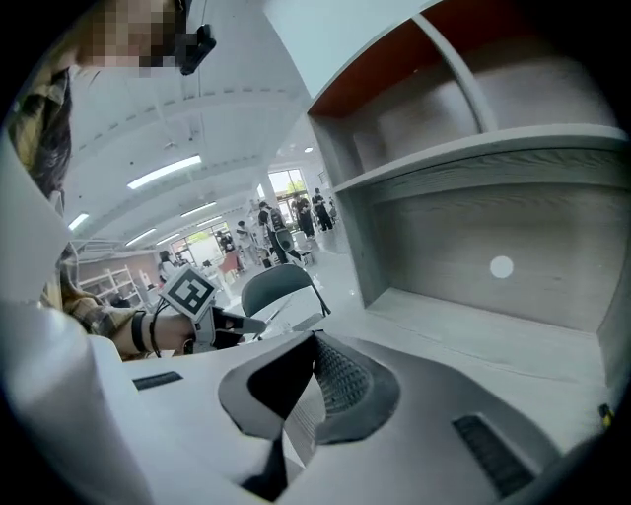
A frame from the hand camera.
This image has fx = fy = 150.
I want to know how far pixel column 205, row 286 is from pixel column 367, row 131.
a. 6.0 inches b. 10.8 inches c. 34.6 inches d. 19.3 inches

d.

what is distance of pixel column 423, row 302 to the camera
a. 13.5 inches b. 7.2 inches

a.

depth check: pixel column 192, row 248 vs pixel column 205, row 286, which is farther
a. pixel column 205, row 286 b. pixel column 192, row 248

b.

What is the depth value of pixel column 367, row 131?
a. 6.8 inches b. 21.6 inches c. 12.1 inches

c.

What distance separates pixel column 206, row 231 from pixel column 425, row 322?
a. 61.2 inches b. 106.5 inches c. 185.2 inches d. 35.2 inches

c.

